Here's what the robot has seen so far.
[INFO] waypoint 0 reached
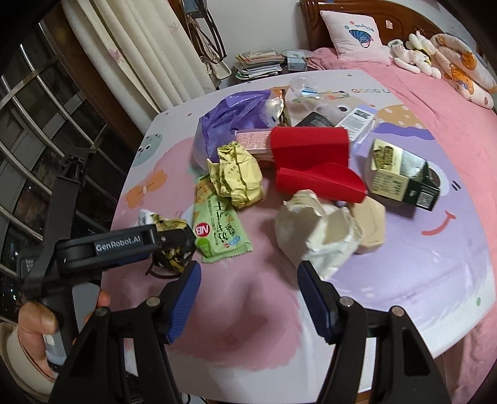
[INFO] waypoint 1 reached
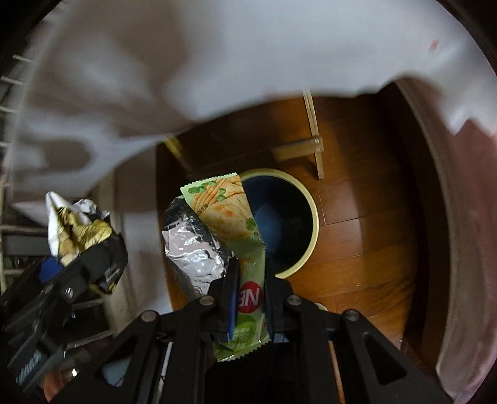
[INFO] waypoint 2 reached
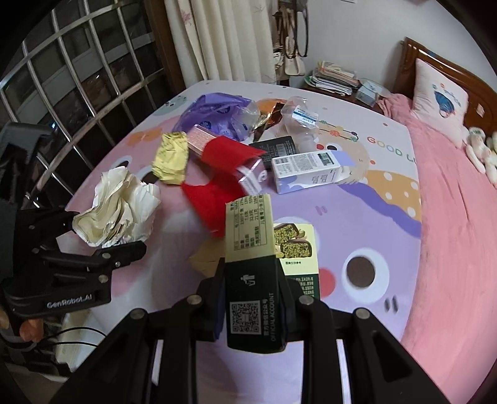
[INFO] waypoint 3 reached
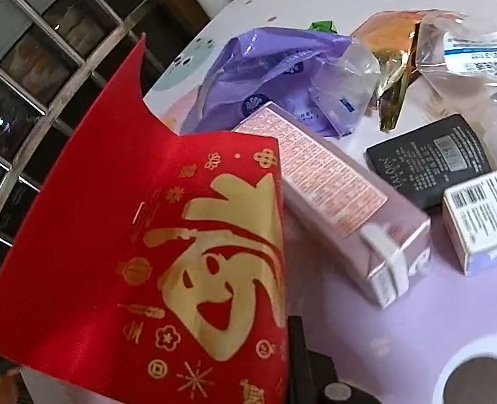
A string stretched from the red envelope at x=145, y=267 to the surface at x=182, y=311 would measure 0.017 m.
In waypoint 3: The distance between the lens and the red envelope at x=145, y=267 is 0.086 m.
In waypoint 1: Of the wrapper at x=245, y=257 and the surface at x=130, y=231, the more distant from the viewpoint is the surface at x=130, y=231.
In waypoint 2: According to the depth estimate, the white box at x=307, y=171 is 0.220 m from the camera.
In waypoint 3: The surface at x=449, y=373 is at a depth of 0.126 m.
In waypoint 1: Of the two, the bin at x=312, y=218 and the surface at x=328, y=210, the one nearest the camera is the bin at x=312, y=218.
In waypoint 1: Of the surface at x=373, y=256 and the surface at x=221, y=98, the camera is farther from the surface at x=373, y=256.
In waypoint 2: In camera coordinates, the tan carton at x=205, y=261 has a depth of 0.186 m.
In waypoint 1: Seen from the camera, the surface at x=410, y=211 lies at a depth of 0.479 m.
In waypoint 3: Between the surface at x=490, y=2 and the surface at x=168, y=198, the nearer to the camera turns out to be the surface at x=168, y=198.
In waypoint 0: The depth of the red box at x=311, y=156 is 0.193 m.
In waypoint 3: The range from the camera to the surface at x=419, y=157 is 0.183 m.
